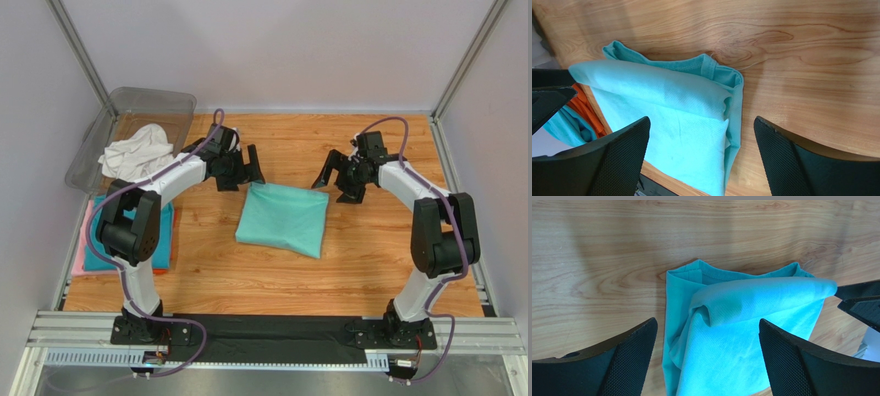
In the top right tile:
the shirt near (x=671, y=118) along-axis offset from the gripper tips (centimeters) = 3.6
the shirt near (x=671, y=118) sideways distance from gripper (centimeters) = left: 4.0
